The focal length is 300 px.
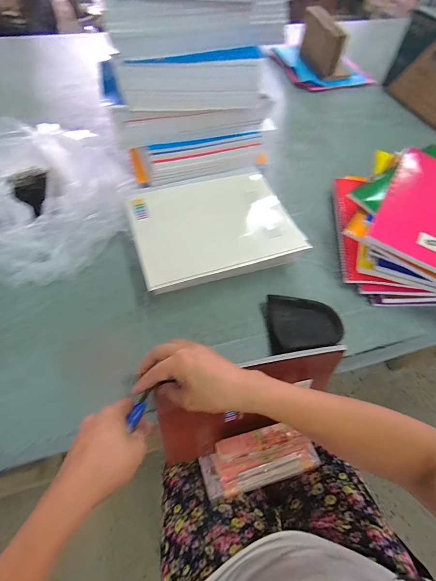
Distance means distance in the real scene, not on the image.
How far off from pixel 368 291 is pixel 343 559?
363mm

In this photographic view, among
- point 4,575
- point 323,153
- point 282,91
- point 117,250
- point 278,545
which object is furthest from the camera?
point 282,91

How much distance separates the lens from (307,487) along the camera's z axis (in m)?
0.470

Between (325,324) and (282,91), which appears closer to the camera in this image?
(325,324)

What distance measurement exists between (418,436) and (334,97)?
927 mm

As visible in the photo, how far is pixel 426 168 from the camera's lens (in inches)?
19.81

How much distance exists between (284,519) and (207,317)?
33.0cm

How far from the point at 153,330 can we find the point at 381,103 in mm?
900

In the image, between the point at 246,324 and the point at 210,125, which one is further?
the point at 210,125

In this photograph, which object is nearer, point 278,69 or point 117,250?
point 117,250

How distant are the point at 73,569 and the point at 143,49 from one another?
1319mm

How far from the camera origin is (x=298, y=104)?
0.832 m

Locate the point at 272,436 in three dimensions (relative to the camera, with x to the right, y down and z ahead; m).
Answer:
(0.076, 0.205, 0.417)

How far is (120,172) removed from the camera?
56.4cm

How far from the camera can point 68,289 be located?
469mm

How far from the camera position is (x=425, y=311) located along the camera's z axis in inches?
18.70

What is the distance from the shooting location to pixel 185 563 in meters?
0.411

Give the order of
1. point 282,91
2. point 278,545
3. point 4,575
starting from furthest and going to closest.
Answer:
1. point 282,91
2. point 278,545
3. point 4,575

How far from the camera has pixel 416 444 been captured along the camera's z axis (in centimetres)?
27.3

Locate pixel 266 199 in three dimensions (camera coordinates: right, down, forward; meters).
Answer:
(0.083, -0.158, 0.513)

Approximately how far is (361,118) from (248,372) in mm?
822

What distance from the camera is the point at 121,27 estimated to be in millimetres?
395

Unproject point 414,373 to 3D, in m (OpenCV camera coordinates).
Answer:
(0.856, 0.360, 1.293)
